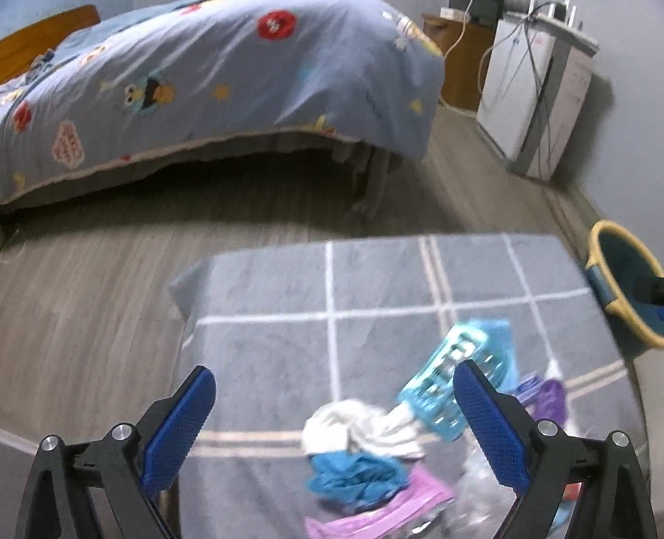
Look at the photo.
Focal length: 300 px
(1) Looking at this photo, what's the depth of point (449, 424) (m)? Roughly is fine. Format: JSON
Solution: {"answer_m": 0.22}
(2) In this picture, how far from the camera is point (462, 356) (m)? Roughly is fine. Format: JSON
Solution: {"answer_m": 0.25}
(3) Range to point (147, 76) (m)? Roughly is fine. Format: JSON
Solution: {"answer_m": 0.48}
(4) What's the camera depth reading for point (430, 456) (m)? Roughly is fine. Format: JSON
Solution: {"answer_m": 0.21}
